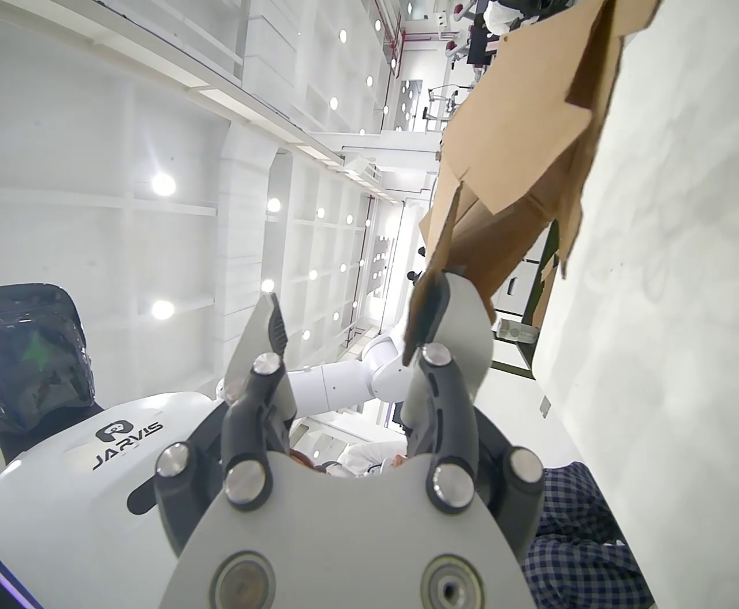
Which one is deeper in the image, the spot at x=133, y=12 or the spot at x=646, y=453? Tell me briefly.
The spot at x=133, y=12, by depth.
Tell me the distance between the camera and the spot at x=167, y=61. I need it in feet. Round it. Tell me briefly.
Around 9 ft.
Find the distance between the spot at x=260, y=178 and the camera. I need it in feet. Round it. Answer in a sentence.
It's 14 ft away.
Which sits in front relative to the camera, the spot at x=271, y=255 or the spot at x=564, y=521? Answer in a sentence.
I'd say the spot at x=564, y=521.
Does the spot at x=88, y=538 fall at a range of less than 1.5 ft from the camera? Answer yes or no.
Yes
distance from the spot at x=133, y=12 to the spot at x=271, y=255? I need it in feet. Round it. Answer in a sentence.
I get 12 ft.
